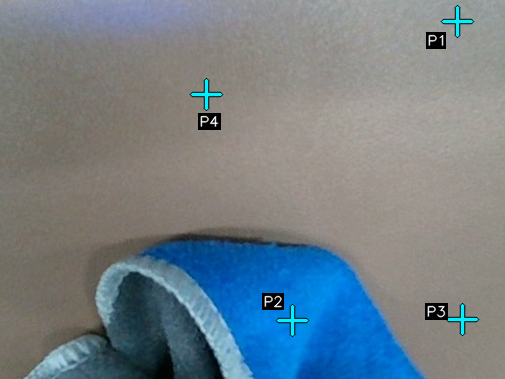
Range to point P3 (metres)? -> 0.156
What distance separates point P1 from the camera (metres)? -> 0.124
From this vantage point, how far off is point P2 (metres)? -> 0.124
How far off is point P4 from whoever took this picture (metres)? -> 0.123
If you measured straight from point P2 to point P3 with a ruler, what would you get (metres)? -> 0.061
